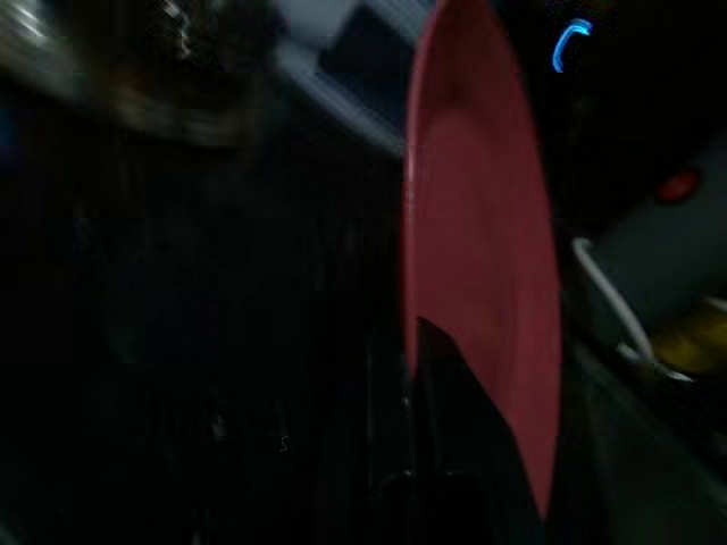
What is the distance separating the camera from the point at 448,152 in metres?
0.172

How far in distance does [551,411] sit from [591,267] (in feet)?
1.017

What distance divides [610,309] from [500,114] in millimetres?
351

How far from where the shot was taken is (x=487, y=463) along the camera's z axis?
67 mm

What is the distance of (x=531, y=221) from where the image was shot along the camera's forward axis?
0.241 metres

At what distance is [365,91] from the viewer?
1.406 ft

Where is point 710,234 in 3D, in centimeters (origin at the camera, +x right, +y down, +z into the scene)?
(32.3, -2.6, 42.4)

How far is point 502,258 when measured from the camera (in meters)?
0.220

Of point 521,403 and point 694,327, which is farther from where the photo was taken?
point 694,327

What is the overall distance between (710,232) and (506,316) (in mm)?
333

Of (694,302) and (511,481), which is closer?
(511,481)

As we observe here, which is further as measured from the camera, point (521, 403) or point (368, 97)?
point (368, 97)

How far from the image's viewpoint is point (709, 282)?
44.1cm

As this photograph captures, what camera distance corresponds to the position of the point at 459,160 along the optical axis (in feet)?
0.597

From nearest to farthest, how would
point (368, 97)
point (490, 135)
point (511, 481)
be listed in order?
point (511, 481), point (490, 135), point (368, 97)

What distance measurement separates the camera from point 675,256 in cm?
44.3

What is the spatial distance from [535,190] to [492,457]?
0.199 meters

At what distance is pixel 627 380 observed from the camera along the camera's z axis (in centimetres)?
50.5

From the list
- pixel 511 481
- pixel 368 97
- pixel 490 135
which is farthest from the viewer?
pixel 368 97

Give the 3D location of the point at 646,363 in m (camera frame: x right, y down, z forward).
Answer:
(0.294, 0.106, 0.471)

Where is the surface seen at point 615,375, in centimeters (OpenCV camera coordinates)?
(28.0, 12.6, 50.6)

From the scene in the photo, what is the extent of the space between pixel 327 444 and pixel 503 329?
0.518 feet

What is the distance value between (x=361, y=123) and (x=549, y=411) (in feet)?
0.953
